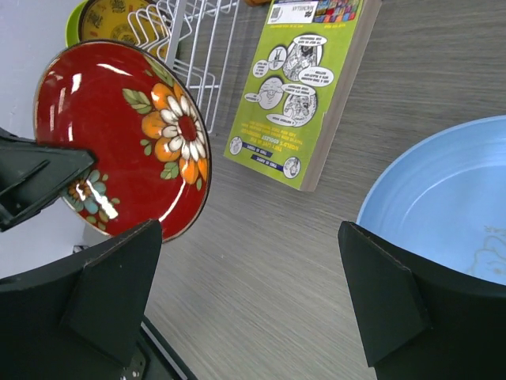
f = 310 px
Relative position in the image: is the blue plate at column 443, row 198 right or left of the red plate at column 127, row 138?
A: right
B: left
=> A
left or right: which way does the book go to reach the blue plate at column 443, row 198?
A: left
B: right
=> B
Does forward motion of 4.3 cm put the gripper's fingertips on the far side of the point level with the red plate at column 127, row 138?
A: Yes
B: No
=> B
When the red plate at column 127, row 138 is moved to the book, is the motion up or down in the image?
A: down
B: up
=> B
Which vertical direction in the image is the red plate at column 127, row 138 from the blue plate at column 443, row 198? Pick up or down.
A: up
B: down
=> A
